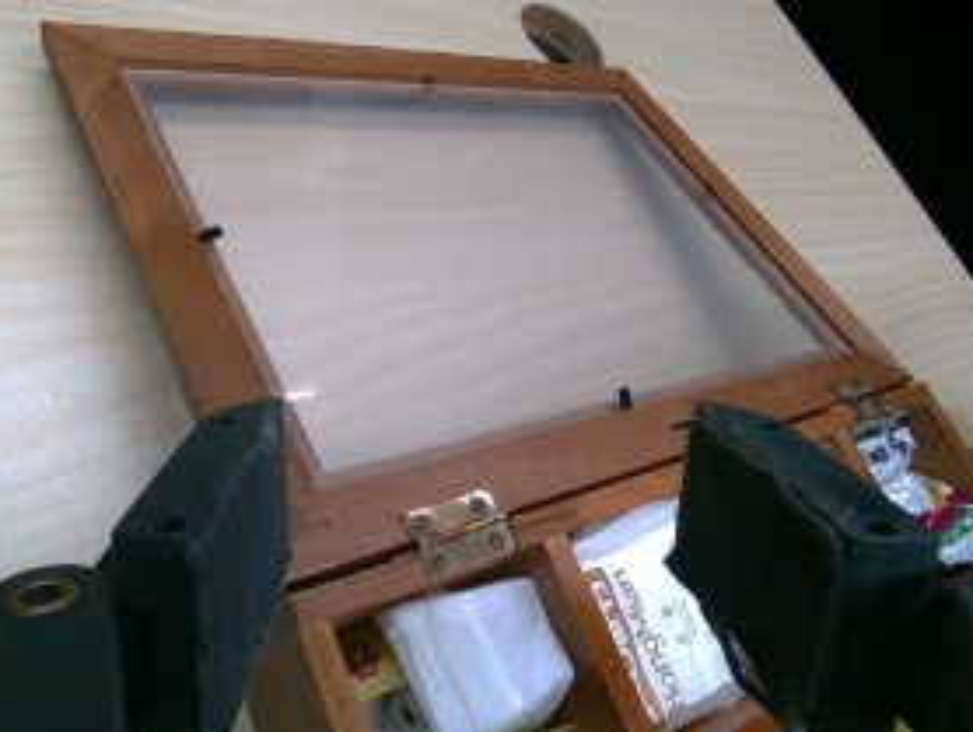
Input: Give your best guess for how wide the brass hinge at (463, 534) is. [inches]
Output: 0.6 in
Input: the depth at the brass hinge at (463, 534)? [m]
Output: Looks like 0.168 m.
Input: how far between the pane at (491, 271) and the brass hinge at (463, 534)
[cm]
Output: ~14.3 cm
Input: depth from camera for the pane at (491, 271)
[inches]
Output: It's 11.2 in away.
